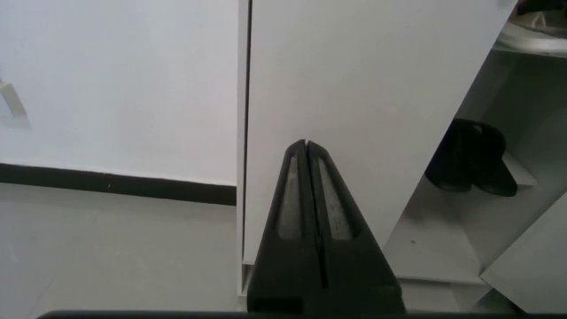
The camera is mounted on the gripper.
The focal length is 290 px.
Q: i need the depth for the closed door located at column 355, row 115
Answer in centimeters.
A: About 33.0 cm
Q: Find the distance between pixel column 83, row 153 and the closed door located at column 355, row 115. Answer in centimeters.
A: About 70.3 cm
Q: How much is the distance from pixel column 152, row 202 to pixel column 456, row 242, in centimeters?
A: About 75.1 cm
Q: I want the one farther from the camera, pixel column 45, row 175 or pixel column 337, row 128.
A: Pixel column 45, row 175
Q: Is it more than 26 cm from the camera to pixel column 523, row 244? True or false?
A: True
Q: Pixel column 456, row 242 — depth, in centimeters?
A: About 62.3 cm
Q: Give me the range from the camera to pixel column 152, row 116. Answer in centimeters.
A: About 65.1 cm
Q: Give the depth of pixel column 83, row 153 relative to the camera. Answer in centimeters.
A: About 72.4 cm
